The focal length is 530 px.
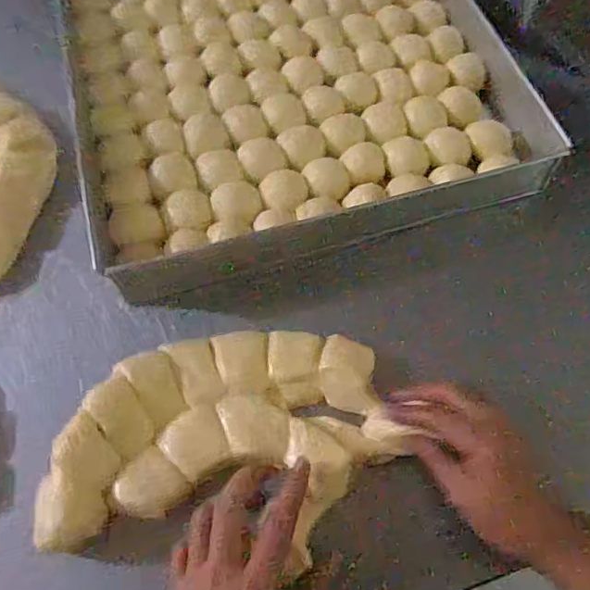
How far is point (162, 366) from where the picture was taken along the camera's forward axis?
41.2cm

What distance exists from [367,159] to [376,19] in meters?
0.20

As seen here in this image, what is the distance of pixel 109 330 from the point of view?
0.46m

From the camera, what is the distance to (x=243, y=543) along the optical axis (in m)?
0.33

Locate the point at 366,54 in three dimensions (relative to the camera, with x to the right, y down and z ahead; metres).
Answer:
(0.077, -0.261, 0.558)

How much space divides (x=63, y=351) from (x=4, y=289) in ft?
0.26

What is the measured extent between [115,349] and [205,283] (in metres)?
0.09

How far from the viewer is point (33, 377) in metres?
0.44

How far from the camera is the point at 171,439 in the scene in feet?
1.29

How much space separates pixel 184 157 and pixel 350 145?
0.16 m

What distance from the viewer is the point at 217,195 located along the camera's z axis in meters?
0.48

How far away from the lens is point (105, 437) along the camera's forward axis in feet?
1.26

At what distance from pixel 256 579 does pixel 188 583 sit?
4.2 cm

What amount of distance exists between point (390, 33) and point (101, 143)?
1.068 feet

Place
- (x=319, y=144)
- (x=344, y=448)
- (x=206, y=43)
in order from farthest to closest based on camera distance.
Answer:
(x=206, y=43)
(x=319, y=144)
(x=344, y=448)

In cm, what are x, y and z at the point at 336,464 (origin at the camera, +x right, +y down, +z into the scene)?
(3.0, 11.9, 37.6)

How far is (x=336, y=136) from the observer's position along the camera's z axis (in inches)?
20.02

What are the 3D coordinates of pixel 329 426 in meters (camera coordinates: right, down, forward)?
(0.026, 0.097, 0.395)

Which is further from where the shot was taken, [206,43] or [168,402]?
[206,43]

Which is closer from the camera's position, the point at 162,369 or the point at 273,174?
the point at 162,369

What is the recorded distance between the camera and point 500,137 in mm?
495

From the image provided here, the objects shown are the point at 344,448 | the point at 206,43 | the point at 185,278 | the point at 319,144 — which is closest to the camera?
the point at 344,448
